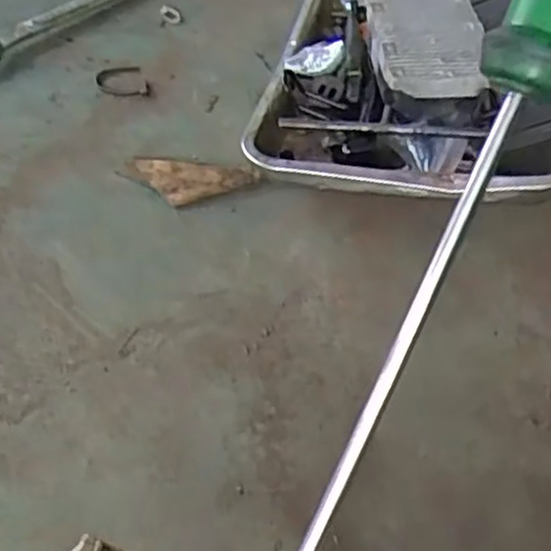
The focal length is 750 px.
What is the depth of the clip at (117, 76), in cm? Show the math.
Edge pixels: (96, 83), (148, 82)
Physical span ~ 5.7 cm
Span in pixels = sqrt((148 - 96)**2 + (83 - 82)**2) = 52 px
Depth = focal length * physical span / span in pixels = 750 * 5.7 / 52 = 82.2 cm
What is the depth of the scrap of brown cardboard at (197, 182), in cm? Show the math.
Edge pixels: (116, 171), (252, 185)
Physical span ~ 13.1 cm
Span in pixels = sqrt((252 - 116)**2 + (185 - 171)**2) = 137 px
Depth = focal length * physical span / span in pixels = 750 * 13.1 / 137 = 71.7 cm
